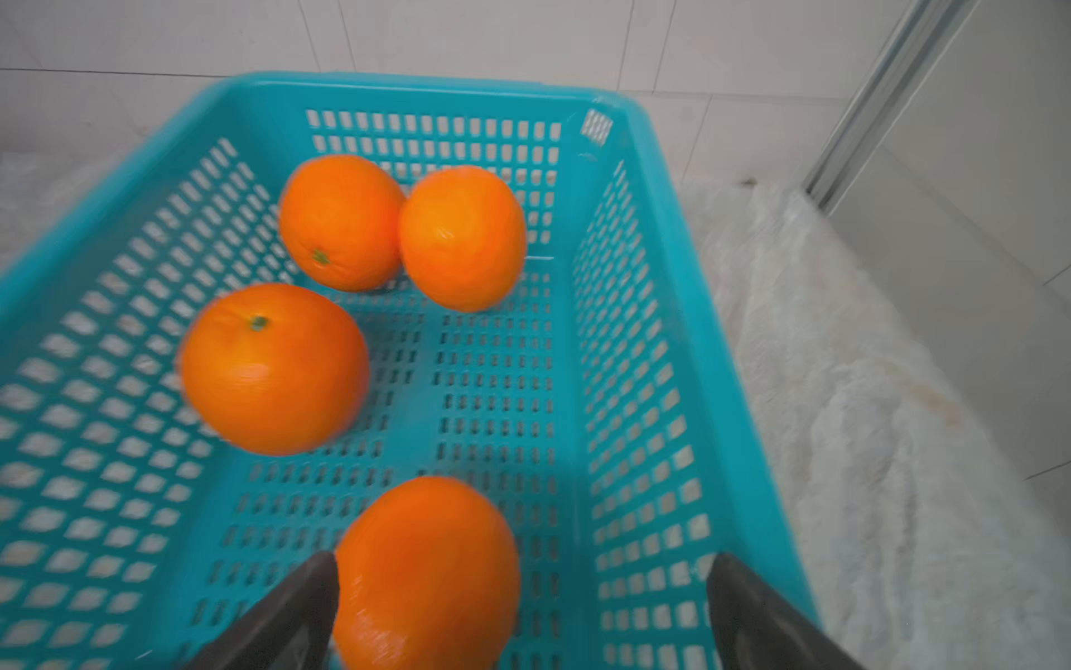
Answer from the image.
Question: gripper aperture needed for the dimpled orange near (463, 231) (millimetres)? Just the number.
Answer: 72

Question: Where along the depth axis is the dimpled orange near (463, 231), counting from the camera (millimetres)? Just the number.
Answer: 200

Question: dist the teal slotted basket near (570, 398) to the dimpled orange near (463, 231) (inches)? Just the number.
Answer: 4.4

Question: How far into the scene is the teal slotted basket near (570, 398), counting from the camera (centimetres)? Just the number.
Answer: 23.1

